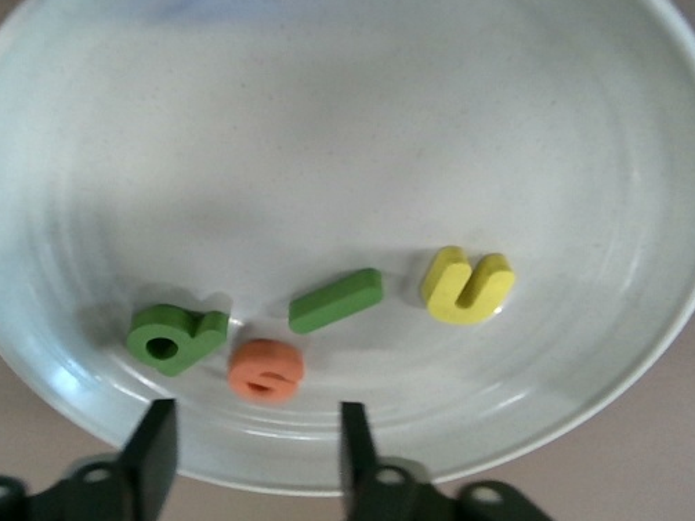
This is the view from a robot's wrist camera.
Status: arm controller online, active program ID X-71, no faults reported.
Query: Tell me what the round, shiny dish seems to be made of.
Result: It seems to be made of smooth plastic or a glazed ceramic.
Query: I need to line up with the beige plate at (x=335, y=39). How far sideways?
Result: 0.8 inches to the right
Query: In the gripper's frame, what's the up/down move from the current aim to the beige plate at (x=335, y=39)?
Result: 4.3 inches up
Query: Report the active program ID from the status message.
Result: The active program ID is X-71.
Query: What is the depth value of the beige plate at (x=335, y=39)?
Result: 4.9 inches
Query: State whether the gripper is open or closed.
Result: It is open.
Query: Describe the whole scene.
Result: Four small colourful pieces shaped like letters or numbers lie in a large, shiny whitish dish: two green, one orange and one yellow. The dish rests on a plain brownish-beige surface. Two black gripper fingers reach in from the bottom edge of the photo.
